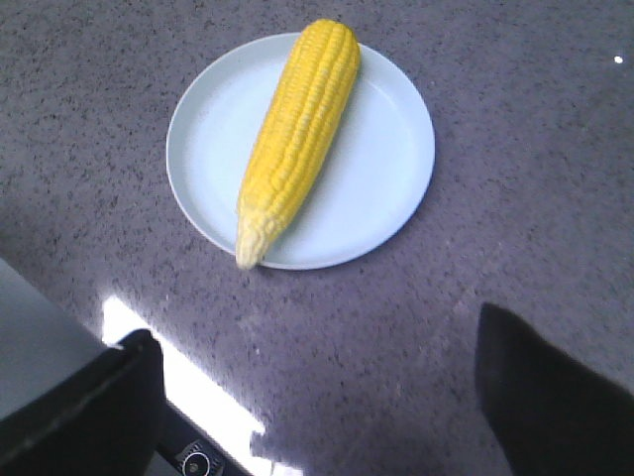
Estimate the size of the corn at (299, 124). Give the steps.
Physical size: about 17.8 cm
Edges: (244, 268), (339, 23)
Apparent size = sqrt((339 - 244)^2 + (268 - 23)^2) = 263 px
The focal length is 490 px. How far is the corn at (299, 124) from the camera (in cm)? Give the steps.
Depth = focal length * physical size / apparent size = 490 * 17.8 / 263 = 33.2 cm
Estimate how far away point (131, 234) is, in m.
0.339
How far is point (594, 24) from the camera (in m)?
0.395
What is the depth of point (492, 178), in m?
0.351
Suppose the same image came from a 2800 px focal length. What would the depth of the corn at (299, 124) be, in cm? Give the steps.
Depth = focal length * physical size / apparent size = 2800 * 17.8 / 263 = 189.5 cm
